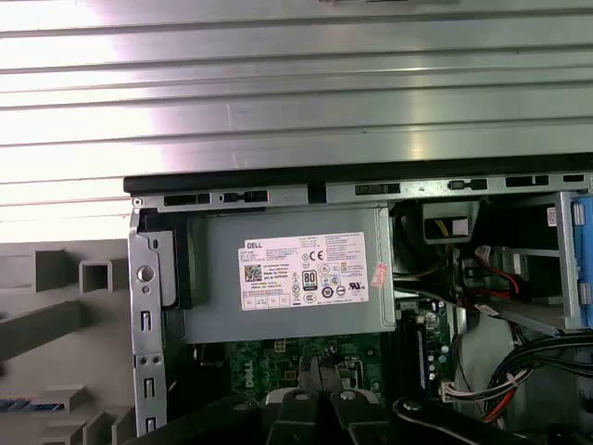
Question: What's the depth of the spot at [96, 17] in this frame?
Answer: 15.1 inches

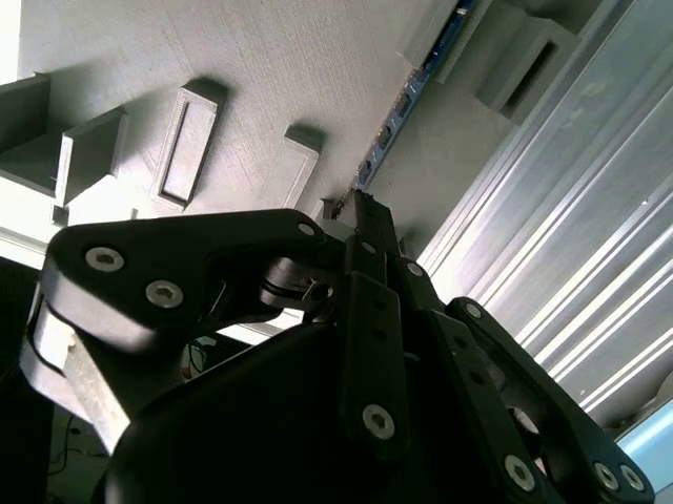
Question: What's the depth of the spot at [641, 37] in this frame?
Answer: 6.7 inches

